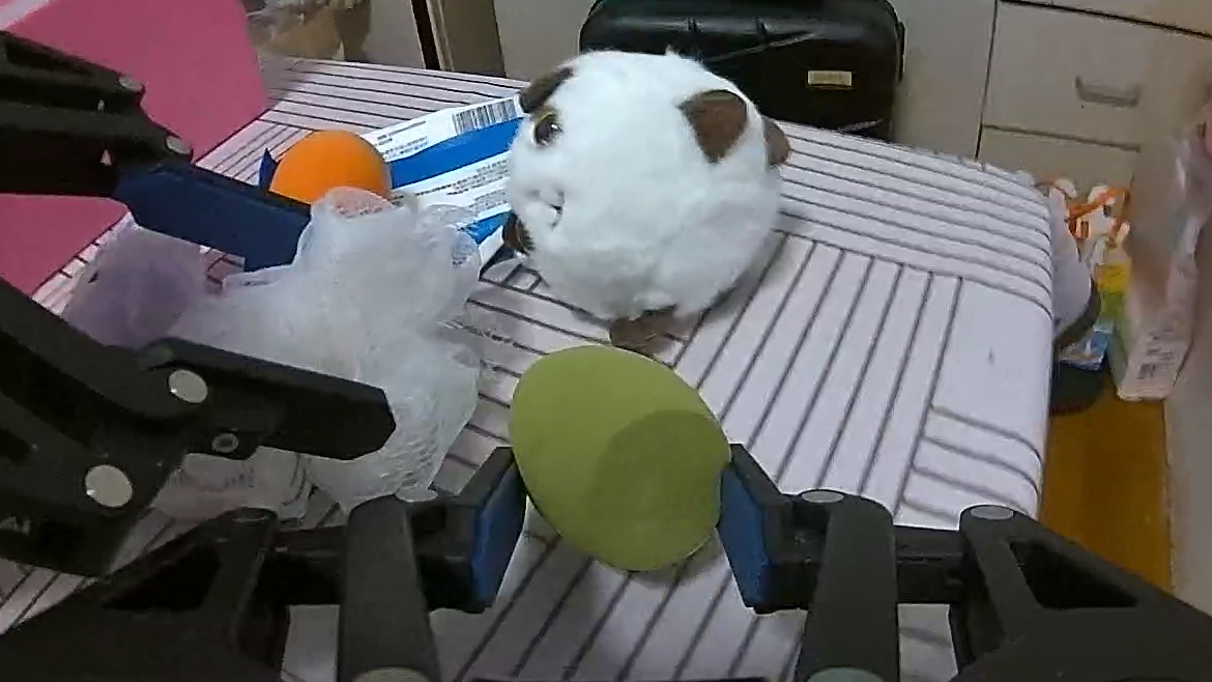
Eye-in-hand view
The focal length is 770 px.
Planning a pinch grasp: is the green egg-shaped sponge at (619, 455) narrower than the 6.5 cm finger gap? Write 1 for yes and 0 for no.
1
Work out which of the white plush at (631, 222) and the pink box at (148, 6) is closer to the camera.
white plush
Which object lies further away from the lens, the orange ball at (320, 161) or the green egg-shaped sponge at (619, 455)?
orange ball
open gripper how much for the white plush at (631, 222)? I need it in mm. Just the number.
71
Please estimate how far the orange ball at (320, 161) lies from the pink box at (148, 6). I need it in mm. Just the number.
159
